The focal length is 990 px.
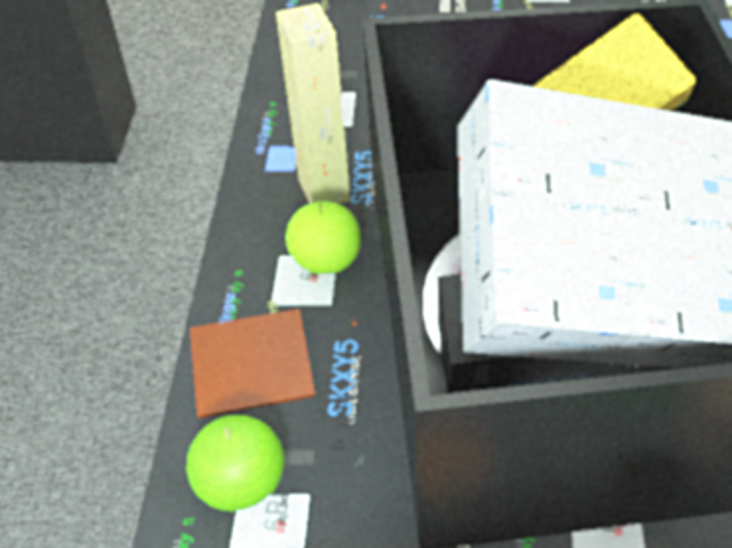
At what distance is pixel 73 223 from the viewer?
5.946ft

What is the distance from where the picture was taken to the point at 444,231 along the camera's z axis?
2.934 ft

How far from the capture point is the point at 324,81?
32.59 inches

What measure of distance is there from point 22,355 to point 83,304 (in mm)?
126

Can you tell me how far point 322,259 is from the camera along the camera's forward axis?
83.4cm

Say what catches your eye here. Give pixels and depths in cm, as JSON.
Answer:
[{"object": "box", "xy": [604, 233], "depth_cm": 63.4}]

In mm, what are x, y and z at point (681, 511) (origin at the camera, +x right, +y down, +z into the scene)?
(223, 169, 681)

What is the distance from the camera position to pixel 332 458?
29.25 inches

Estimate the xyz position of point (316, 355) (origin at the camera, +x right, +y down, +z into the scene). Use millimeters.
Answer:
(-39, 66, 810)

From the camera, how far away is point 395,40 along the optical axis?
0.840 meters

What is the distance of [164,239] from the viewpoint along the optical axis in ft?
5.821

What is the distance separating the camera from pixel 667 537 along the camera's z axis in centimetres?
68.0
